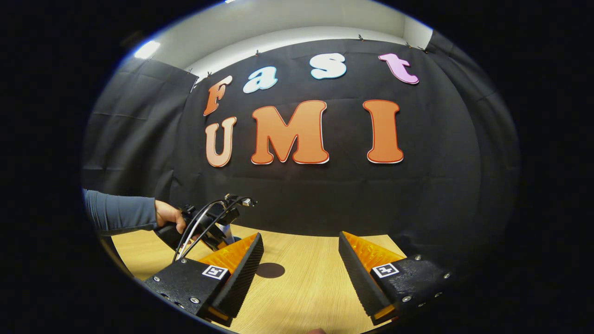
distance from camera to the spot at 283,150 (m): 0.63
camera range to the spot at 343,208 (m): 0.58
sensor-to-spot at 378,201 distance (m): 0.53
lens-to-spot at 376,240 distance (m): 0.51
viewer distance to the spot at 352,147 (m): 0.55
dist the spot at 376,240 to the spot at 374,70 (m): 0.88
the spot at 387,247 camera range (m): 0.43
